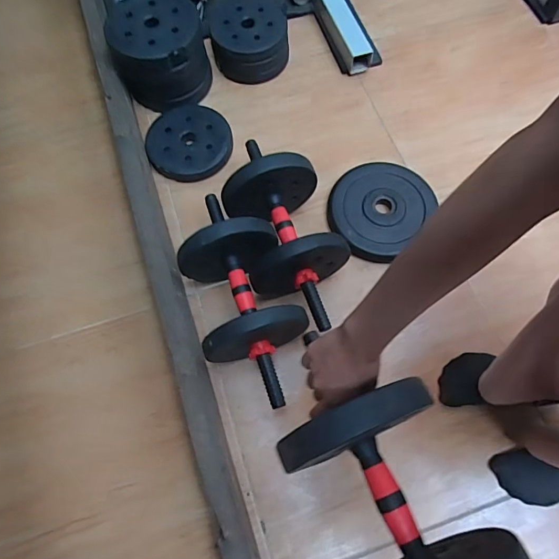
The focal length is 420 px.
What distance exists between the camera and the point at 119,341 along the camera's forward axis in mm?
760

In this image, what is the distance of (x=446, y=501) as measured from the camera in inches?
26.47

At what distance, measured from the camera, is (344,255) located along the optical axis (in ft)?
2.337

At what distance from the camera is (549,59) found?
3.188ft

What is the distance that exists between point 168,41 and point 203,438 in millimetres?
742

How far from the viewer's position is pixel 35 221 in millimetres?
837

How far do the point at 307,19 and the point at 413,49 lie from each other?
0.883 ft

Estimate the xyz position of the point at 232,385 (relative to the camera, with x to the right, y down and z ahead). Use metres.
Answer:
(-0.083, 0.187, 0.738)

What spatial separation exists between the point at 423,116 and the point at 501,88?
0.206 m

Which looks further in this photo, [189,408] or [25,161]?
[25,161]

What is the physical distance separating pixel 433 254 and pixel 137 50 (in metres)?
0.778

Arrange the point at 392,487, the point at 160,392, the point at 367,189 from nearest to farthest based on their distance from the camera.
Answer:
the point at 392,487 < the point at 160,392 < the point at 367,189

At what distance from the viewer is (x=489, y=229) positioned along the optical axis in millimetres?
273

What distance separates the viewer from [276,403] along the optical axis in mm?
632

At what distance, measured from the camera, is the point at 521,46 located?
99.4 cm

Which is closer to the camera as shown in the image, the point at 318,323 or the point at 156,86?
the point at 318,323

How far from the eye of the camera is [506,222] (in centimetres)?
26.8

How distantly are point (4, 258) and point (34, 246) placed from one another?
5.9 centimetres

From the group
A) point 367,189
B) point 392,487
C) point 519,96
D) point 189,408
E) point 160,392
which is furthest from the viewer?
point 519,96

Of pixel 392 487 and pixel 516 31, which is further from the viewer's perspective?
pixel 516 31

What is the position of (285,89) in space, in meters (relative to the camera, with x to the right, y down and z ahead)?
(0.015, -0.435, 0.951)

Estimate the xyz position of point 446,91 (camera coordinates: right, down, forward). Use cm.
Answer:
(38.4, -43.3, 95.6)

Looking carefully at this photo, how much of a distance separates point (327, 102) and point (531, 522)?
2.896ft
